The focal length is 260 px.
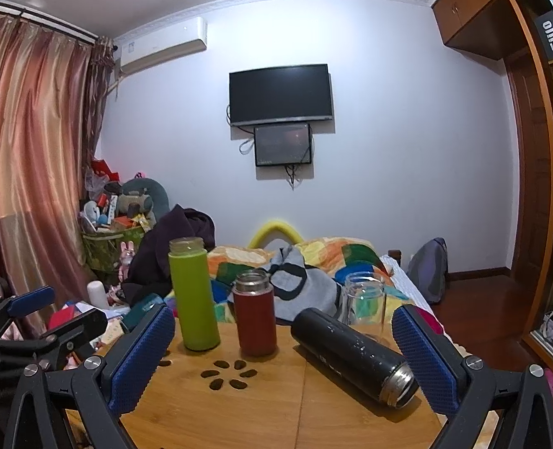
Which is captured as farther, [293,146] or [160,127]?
[160,127]

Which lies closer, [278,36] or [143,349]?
[143,349]

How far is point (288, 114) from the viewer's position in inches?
68.78

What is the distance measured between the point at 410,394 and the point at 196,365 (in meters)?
0.301

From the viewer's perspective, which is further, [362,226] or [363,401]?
[362,226]

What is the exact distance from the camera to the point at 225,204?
1.993 m

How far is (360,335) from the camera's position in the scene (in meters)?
0.302

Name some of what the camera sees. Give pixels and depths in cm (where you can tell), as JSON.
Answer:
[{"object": "round wooden table", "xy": [287, 430], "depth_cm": 21.3}, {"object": "clear glass jar", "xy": [365, 300]}, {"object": "curtain", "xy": [15, 166]}, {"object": "green basket", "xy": [111, 241], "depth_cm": 164.1}, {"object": "shorter red cup", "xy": [254, 317], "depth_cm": 35.8}, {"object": "black flask", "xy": [350, 355], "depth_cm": 27.6}]

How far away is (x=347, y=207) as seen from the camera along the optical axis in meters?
1.867

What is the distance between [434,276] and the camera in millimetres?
1559

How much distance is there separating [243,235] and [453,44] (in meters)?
2.505

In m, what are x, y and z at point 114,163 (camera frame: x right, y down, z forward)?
(-1.526, -0.587, 2.050)

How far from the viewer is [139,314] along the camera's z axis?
394 mm

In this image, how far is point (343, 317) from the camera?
1.229 feet

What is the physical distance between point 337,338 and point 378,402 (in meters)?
0.104

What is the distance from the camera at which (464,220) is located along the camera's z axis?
1.735 m

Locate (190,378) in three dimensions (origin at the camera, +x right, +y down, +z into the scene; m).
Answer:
(-0.123, 0.218, 0.307)

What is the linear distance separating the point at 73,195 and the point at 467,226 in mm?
3290
